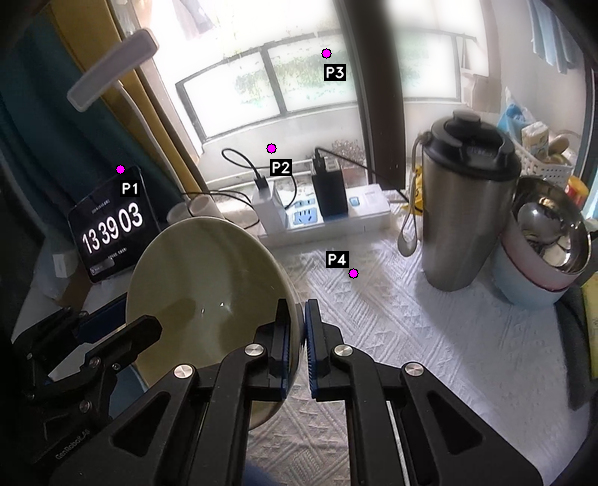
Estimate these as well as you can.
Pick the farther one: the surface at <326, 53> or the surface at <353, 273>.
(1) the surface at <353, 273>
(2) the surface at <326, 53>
2
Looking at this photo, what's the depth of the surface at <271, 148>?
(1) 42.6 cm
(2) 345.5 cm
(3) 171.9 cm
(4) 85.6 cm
3
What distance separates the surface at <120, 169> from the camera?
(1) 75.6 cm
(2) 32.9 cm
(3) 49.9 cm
2
